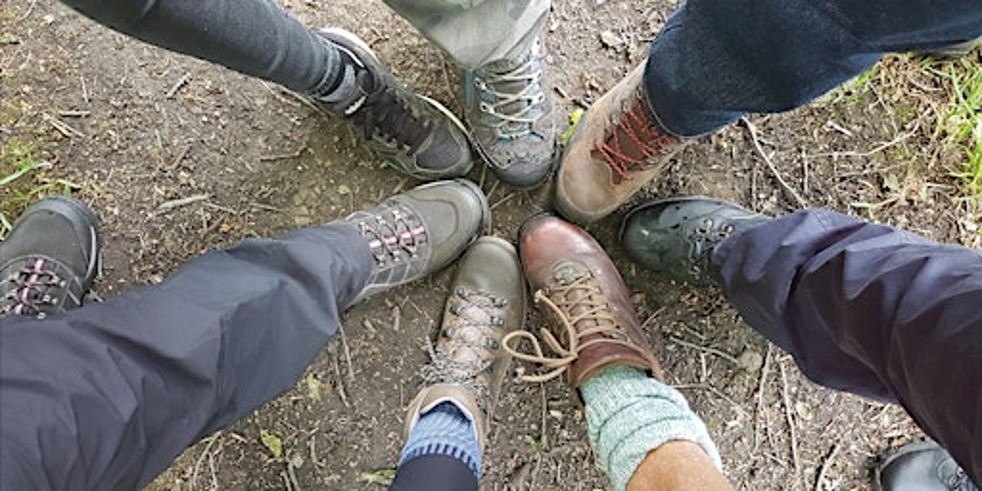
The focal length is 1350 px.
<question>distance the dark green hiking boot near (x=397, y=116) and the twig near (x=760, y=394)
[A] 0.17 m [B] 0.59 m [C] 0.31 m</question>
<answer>[B] 0.59 m</answer>
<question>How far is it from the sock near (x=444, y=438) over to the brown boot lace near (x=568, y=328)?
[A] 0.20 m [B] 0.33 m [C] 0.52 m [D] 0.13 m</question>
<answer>[A] 0.20 m</answer>
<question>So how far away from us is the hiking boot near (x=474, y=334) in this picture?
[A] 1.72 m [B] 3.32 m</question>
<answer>[A] 1.72 m</answer>
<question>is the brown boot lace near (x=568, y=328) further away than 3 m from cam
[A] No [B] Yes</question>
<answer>[A] No</answer>
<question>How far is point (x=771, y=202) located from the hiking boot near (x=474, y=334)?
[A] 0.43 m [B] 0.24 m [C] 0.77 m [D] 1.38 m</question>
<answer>[A] 0.43 m</answer>
